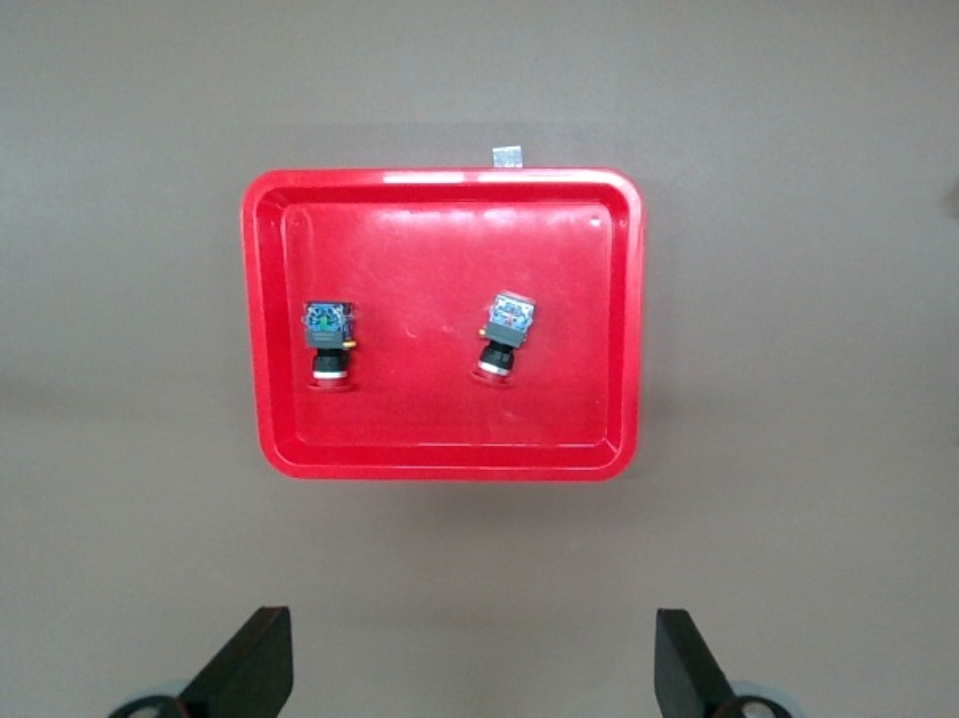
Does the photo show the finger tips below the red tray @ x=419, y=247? yes
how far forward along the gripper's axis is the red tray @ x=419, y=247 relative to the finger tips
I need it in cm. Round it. about 38cm
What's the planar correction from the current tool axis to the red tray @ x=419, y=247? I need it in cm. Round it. left: 7cm, then up: 15cm
